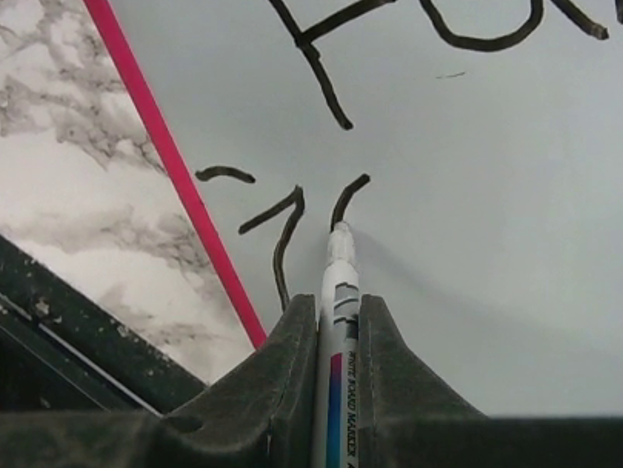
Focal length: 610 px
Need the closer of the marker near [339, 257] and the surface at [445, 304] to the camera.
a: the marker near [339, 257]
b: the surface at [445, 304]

a

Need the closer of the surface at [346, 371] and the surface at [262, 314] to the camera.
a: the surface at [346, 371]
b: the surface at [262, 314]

a

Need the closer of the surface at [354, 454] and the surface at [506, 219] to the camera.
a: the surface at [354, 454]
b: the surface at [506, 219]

a

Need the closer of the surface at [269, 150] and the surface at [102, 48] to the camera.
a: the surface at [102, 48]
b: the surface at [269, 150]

b

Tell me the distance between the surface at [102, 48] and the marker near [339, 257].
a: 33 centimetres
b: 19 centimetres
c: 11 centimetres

a

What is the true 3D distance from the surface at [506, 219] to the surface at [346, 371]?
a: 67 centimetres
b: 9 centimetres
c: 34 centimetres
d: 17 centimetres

b

